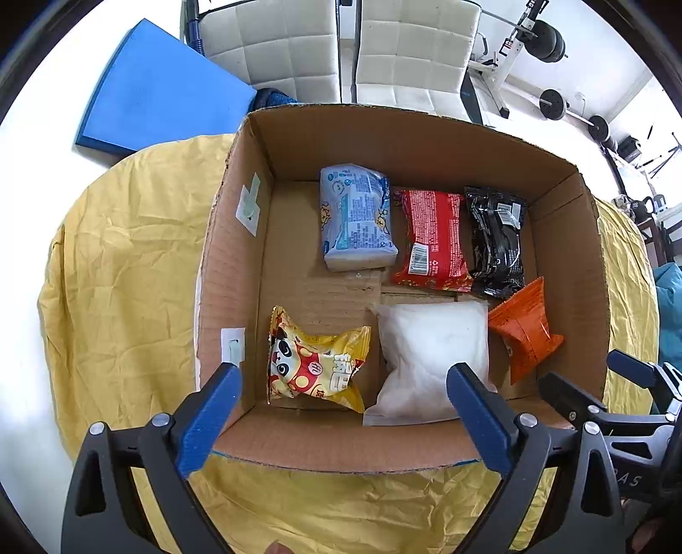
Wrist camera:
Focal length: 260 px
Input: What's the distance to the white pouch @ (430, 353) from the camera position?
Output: About 0.181 m.
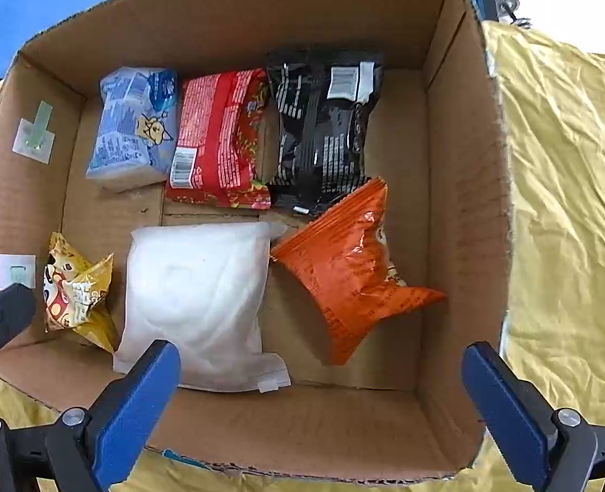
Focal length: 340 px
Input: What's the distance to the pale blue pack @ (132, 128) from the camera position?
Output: About 0.210 m.
